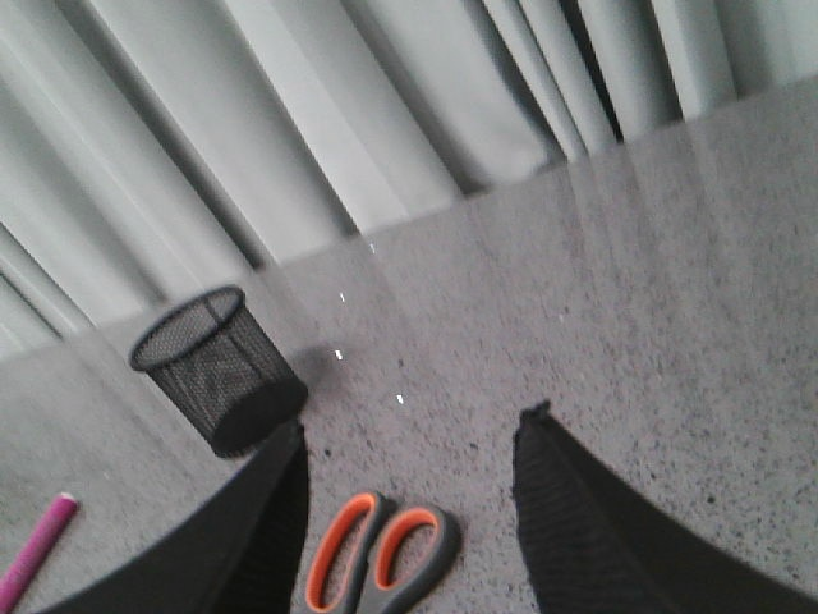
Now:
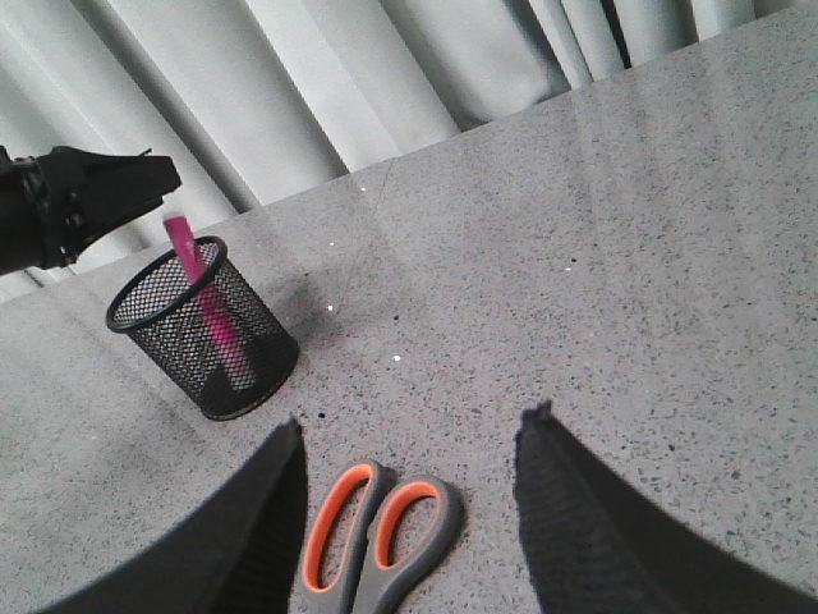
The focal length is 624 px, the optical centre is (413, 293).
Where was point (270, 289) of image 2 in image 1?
[281, 338]
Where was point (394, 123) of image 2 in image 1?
[403, 187]
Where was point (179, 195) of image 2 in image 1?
[198, 249]
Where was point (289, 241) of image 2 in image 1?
[301, 293]
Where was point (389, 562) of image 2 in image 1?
[388, 583]
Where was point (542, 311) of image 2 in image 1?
[536, 354]
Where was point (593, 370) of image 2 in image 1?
[583, 407]
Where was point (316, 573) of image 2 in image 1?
[318, 597]
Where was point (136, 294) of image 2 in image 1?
[156, 337]
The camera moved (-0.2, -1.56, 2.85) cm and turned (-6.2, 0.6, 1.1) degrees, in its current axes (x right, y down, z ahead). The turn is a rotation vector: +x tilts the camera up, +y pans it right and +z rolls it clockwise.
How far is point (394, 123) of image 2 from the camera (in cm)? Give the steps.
Match in image 1: (403, 187)
Lens distortion: small
Without the rotation = (403, 187) rotated by (6.2, -0.6, -1.1) degrees = (393, 116)
Disparity in y = 116 − 123 = -7 px, too small to triangulate
Estimated depth ≈ 62.7 cm
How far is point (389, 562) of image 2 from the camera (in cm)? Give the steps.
Match in image 1: (388, 583)
Lens distortion: small
Without the rotation = (388, 583) rotated by (6.2, -0.6, -1.1) degrees = (387, 505)
Disparity in y = 505 − 562 = -57 px
Pixels from centre = 505 − 293 = 212 px
Depth = (focal length × move down − pixels from centre × move ahead) / disparity = (624 × (-1.56) − 212 × 2.85) / (-57) = (-973.44 − 604.2) / (-57) = -1577.64 / (-57) = 27.7 cm
